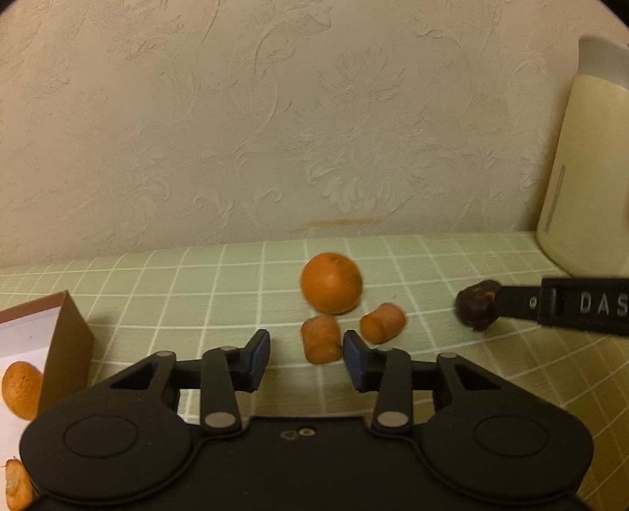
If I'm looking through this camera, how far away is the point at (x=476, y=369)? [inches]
Approx. 3.1 in
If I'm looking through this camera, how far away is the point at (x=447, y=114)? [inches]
Approx. 9.4 in
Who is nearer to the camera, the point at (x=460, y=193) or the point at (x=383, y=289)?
The point at (x=383, y=289)
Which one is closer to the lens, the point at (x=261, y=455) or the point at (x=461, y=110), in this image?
The point at (x=261, y=455)
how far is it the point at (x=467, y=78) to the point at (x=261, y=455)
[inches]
Approx. 12.8 in
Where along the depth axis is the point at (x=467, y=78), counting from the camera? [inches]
Approx. 8.5 in
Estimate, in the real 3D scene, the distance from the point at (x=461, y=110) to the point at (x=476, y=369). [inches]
Approx. 10.4 in
